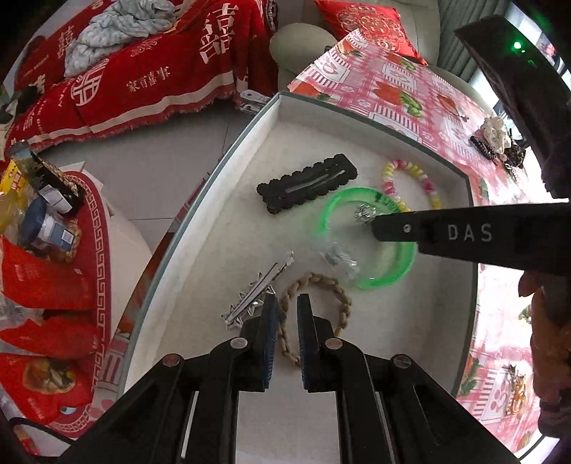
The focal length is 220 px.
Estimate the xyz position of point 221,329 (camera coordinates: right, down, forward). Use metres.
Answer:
(-0.043, 0.054, 0.129)

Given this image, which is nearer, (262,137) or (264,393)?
(264,393)

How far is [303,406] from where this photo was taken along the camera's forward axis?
0.116m

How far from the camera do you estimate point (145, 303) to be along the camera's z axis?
0.101 metres

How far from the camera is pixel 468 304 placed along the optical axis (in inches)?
4.87

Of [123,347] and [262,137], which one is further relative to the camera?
[262,137]

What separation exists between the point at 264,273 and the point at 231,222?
0.149 ft

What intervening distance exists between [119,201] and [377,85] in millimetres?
985

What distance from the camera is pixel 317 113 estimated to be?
18.1cm

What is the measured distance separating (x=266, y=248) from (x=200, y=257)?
0.154 feet

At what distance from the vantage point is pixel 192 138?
84.4cm

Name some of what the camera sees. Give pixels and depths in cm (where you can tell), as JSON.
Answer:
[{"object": "braided tan band", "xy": [343, 304]}, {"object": "pink strawberry-print cloth", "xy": [392, 85], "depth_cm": 27.4}, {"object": "red-covered sofa", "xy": [143, 71]}, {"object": "silver spiked clip", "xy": [257, 300]}, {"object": "black hair clip", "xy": [307, 182], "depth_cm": 16.6}, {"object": "green bangle", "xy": [334, 206]}]

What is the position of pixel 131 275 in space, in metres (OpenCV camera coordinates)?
(-0.352, 0.071, 0.403)

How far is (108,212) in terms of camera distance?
0.382 metres

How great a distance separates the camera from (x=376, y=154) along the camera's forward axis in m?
0.190

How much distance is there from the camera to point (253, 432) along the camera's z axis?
0.106m

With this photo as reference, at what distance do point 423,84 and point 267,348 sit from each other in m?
0.533

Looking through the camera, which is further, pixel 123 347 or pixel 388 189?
pixel 388 189
